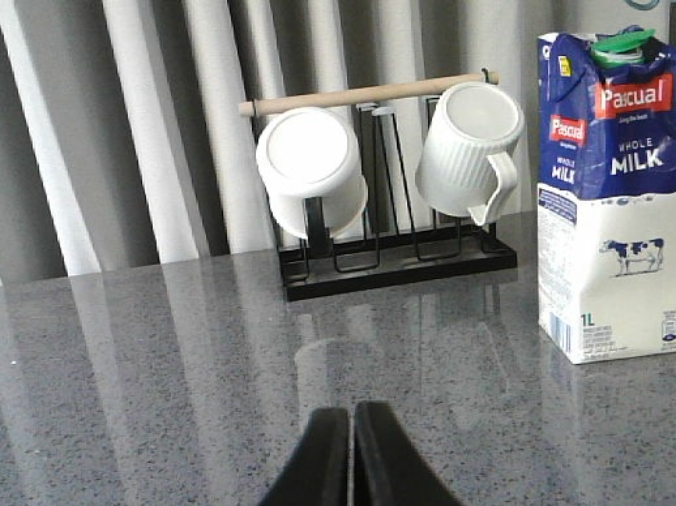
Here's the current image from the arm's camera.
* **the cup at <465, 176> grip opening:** 8.3 cm
